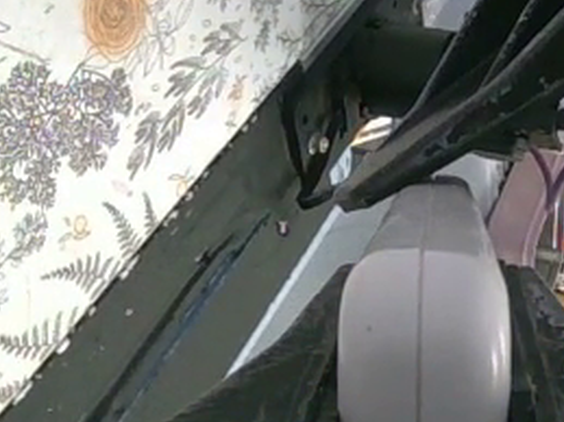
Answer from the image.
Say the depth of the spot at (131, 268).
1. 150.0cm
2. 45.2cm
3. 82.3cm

2.

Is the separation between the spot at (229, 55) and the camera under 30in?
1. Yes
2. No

1.

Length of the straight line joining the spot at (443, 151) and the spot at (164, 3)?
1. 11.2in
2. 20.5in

1.

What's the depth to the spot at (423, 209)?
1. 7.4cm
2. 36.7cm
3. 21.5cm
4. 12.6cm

4.

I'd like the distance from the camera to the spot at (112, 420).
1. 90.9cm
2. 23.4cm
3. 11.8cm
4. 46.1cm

4.

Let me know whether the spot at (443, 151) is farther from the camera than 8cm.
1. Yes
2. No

1.

